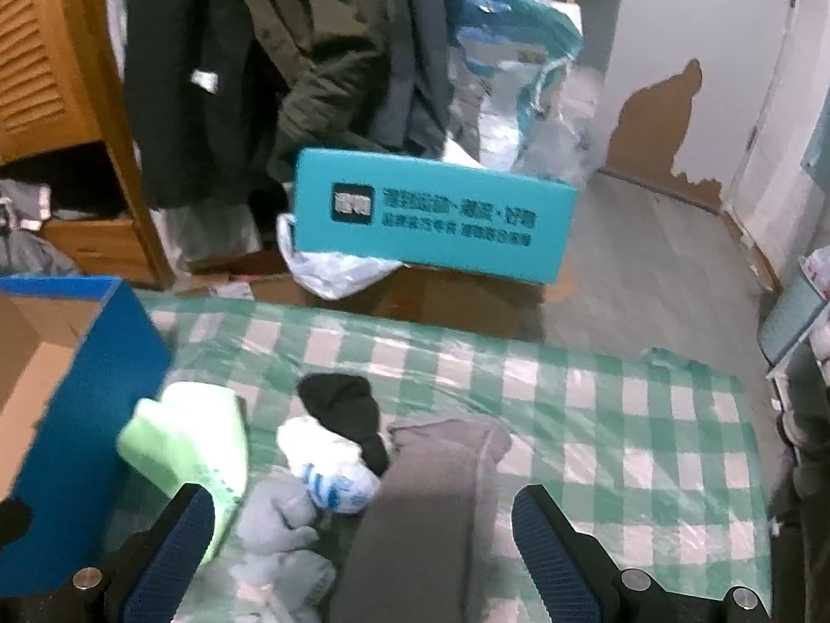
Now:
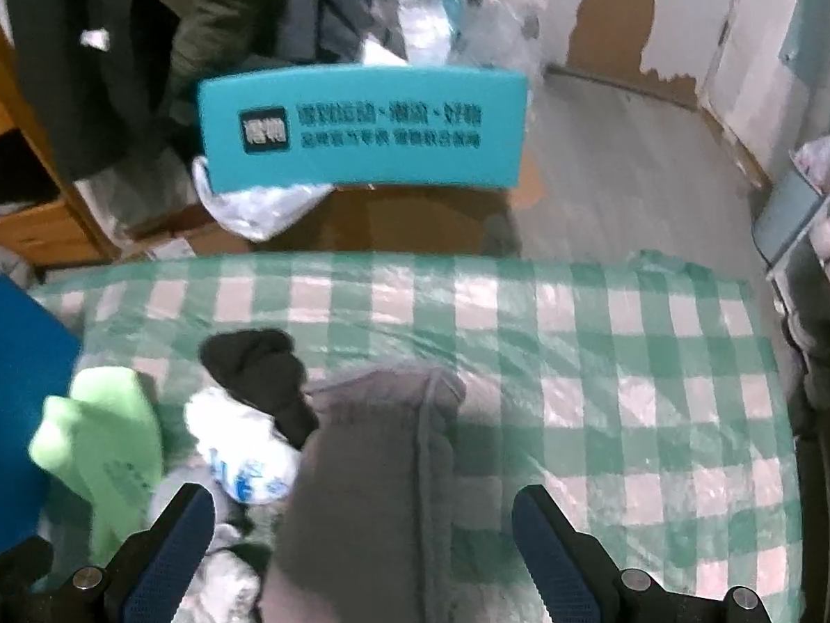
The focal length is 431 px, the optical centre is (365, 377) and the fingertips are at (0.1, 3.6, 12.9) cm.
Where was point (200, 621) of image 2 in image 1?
[276, 605]
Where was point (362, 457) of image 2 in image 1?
[431, 485]
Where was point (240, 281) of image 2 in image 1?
[329, 333]
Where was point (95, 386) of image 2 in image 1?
[192, 398]
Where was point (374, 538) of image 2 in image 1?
[435, 549]
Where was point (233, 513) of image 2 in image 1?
[315, 519]
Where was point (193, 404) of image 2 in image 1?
[285, 427]
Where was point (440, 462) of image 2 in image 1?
[490, 497]
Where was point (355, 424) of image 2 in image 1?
[428, 458]
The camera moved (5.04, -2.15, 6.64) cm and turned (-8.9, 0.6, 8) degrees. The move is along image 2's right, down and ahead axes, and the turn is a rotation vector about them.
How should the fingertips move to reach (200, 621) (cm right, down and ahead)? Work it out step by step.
Same point in image 1: (276, 605)
Lens distortion: too large to triangulate
Depth: about 20.0 cm
Right of the camera: about -9.2 cm
Down from the camera: about 13.6 cm
Offset = (right, down, depth) - fingertips = (-9.2, 13.6, 20.0) - (0.1, 3.6, 12.9) = (-9.3, 10.0, 7.1) cm
Between the fingers? no
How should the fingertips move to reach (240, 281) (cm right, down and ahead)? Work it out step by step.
Same point in image 1: (329, 333)
Lens distortion: too large to triangulate
Depth: about 31.8 cm
Right of the camera: about -9.7 cm
Down from the camera: about -7.5 cm
Offset = (right, down, depth) - fingertips = (-9.7, -7.5, 31.8) - (0.1, 3.6, 12.9) = (-9.8, -11.1, 18.9) cm
Between the fingers? no
